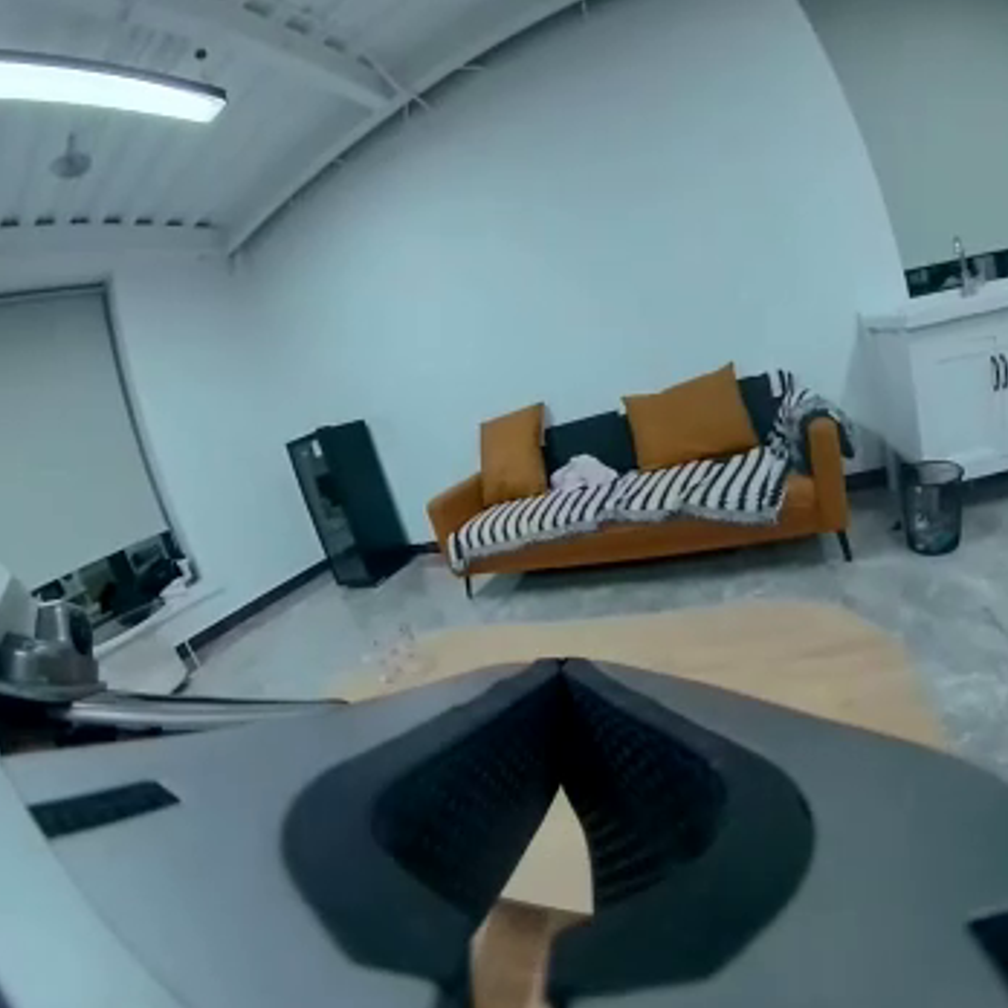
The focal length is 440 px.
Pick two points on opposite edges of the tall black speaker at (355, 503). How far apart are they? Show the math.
True size ≈ 53.6 cm
Endpoints: (314, 519), (390, 490)
Apparent size = sqrt((390 - 314)^2 + (519 - 490)^2) = 81 px
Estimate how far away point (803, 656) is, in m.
0.520
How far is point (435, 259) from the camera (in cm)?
230.1
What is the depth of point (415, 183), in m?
2.219
